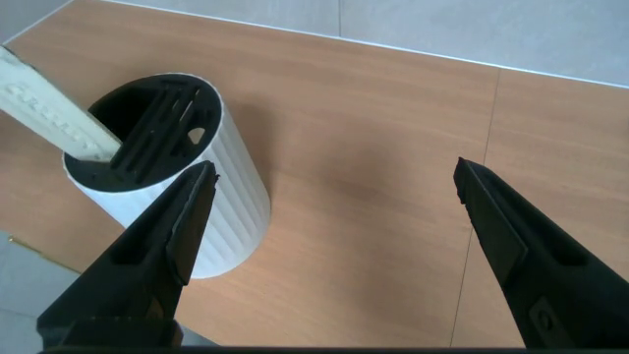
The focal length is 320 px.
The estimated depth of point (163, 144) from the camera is twenty-eight centimetres.
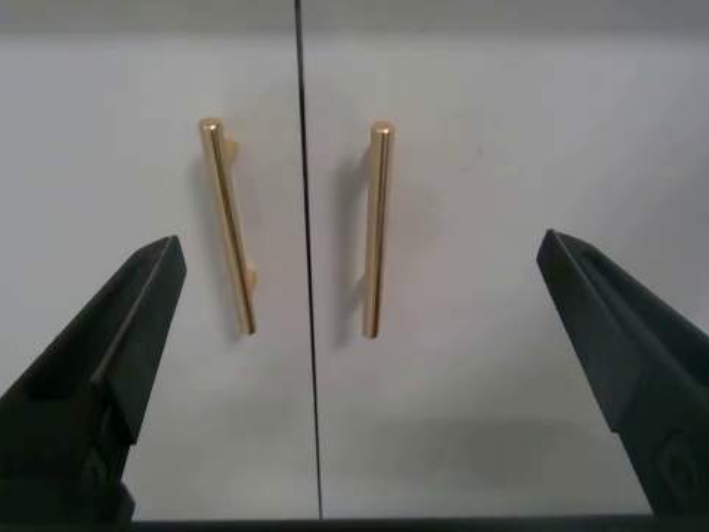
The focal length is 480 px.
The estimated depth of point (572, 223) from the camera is twenty-five centimetres.
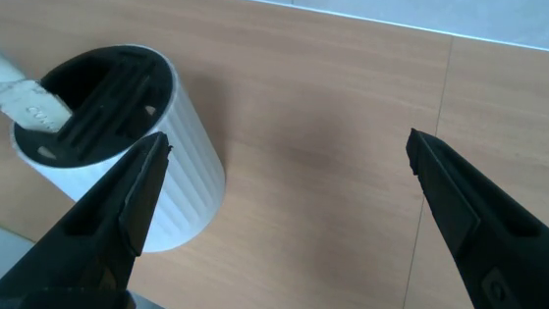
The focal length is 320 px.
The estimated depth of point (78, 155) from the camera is twenty-six centimetres.
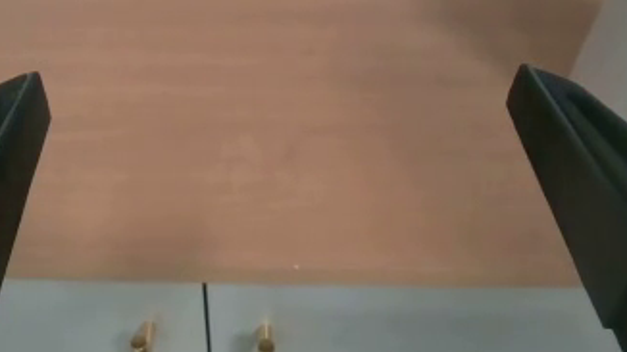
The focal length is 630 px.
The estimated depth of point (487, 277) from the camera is thirty-three centimetres.
